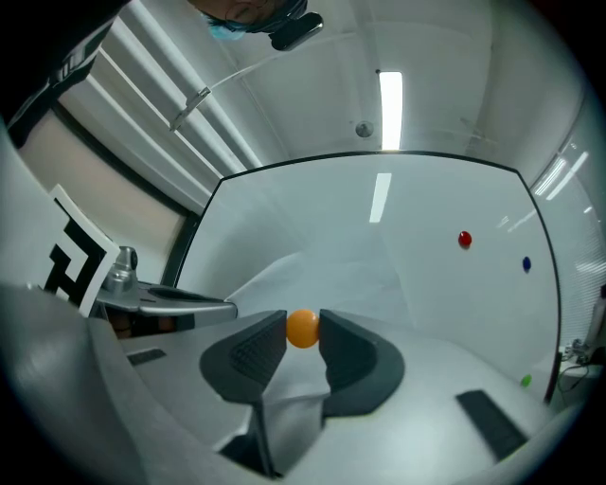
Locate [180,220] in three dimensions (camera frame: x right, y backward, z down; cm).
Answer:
(-107.6, -101.4, -16.1)

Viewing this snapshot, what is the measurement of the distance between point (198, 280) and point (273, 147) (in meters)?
1.849

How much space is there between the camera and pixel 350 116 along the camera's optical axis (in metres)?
1.385

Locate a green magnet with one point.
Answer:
(525, 381)

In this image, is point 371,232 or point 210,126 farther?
point 210,126

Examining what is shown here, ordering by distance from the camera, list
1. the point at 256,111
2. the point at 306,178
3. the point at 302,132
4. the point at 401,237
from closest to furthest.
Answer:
the point at 401,237
the point at 306,178
the point at 256,111
the point at 302,132

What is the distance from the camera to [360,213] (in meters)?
0.297

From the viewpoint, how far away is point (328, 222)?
316 millimetres

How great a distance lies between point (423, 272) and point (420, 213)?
0.125m

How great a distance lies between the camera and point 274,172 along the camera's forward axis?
486mm

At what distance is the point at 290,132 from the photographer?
1663mm

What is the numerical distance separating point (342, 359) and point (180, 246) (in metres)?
1.456

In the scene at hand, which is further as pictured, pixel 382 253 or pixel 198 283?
pixel 198 283

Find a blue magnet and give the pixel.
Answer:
(525,265)

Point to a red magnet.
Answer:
[463,239]

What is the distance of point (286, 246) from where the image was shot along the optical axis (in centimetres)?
32.4

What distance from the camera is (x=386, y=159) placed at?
34.2 cm

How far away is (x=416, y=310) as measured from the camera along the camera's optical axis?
0.180 metres

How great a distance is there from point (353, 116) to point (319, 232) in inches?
75.11

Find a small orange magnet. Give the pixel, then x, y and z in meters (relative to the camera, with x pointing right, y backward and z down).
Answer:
(304,328), at (0.001, -0.103, 0.071)

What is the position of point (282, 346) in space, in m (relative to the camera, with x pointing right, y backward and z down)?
(-0.017, -0.099, 0.087)
